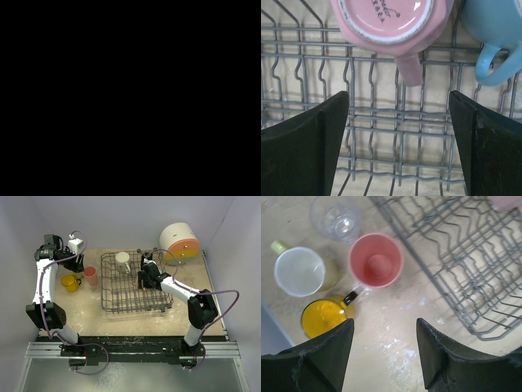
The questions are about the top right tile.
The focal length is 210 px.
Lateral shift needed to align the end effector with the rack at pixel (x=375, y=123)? 2.8 centimetres to the left
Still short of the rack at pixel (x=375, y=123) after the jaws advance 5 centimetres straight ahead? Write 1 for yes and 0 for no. 0
